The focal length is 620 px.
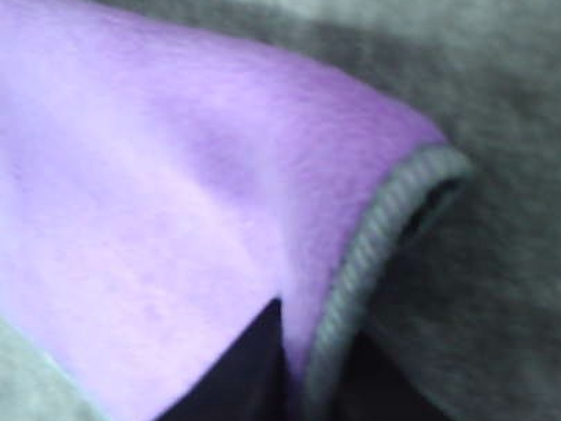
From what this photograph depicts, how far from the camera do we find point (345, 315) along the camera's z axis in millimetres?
90

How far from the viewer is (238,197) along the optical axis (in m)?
0.128

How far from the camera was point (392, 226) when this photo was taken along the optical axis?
89mm

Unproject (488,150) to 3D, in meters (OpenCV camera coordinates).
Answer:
(0.033, -0.010, 0.098)

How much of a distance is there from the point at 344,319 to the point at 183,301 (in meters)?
0.070

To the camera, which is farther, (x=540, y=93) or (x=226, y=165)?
(x=226, y=165)

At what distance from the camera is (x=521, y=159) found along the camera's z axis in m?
0.095

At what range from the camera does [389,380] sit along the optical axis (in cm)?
9.1

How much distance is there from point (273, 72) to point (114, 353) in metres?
0.102

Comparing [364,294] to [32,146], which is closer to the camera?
[364,294]

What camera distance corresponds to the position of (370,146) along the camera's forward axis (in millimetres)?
97

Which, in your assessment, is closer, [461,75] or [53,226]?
[461,75]

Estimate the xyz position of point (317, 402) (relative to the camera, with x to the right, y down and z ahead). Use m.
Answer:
(0.006, 0.029, 0.096)

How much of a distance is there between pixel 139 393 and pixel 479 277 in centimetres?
10.6

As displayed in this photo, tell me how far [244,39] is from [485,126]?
55mm

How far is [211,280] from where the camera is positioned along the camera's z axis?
0.144 meters

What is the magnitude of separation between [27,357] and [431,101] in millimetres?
199

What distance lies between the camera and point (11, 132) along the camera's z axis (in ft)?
0.628

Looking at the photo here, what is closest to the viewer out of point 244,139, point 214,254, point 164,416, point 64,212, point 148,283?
point 164,416

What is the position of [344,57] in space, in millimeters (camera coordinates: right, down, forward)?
(12, -28, 113)

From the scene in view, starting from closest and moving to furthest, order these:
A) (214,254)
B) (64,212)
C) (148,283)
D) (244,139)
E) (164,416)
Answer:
(164,416) < (244,139) < (214,254) < (148,283) < (64,212)

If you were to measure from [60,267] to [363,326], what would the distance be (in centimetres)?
10.6

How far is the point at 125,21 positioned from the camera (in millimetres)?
145
